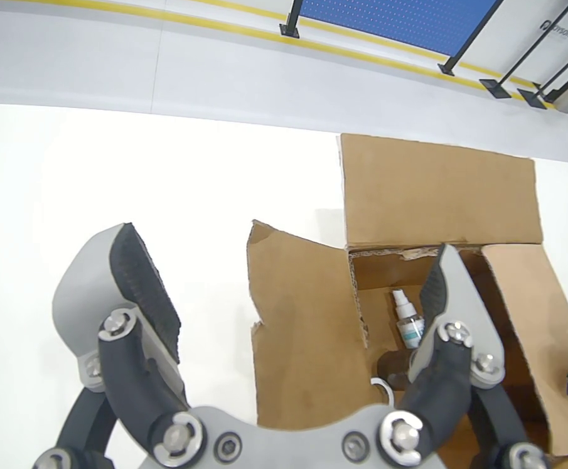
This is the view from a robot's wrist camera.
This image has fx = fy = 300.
What distance is there between pixel (497, 9) and pixel (499, 239) in centimetres? Tell me briefly.

294 cm or so.

What distance is there between pixel (209, 108) and pixel (454, 349) in centimetres? Tell me briefly.

178 cm or so.

What distance is there between pixel (228, 353) and pixel (396, 47) in centimetres? Tell me briefly.

284 cm or so.

